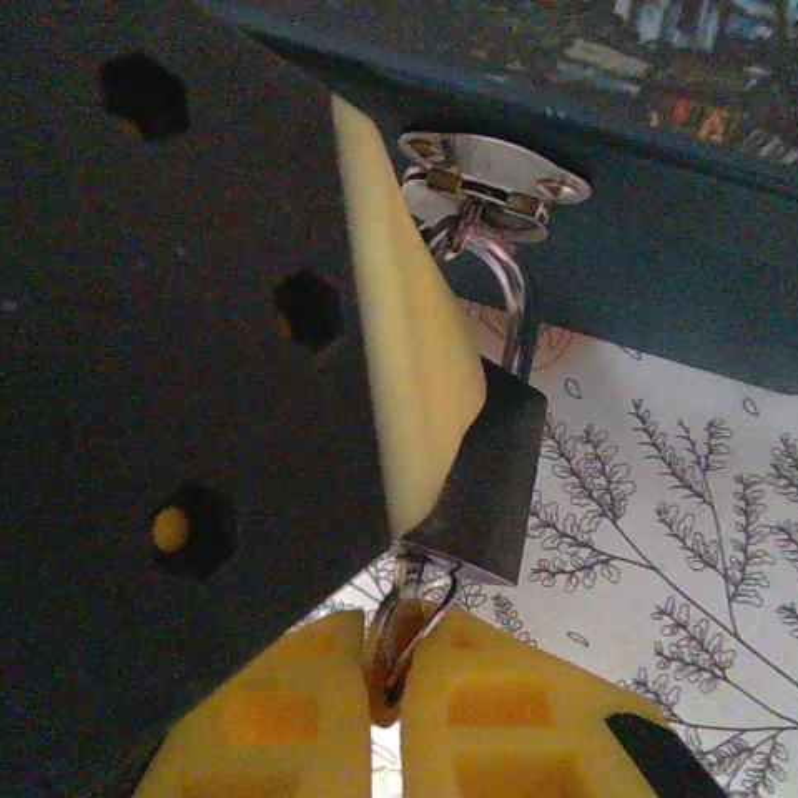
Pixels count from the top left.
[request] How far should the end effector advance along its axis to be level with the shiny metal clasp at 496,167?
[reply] 1.7 centimeters forward.
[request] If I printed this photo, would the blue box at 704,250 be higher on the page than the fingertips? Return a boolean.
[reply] True.
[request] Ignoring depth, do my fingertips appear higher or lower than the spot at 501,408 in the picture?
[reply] The fingertips are lower in the picture.
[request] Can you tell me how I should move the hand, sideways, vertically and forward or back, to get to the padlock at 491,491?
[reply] The padlock at 491,491 is 1.5 centimeters to the right, 2.2 centimeters up and 0.7 centimeters forward.
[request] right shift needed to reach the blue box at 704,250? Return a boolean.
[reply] true
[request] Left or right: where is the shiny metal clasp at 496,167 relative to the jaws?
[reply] Right, no doubt.
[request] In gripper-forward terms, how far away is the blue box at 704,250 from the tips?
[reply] 2.0 centimeters or so.
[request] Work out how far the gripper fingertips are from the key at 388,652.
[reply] Roughly 1.6 centimeters.
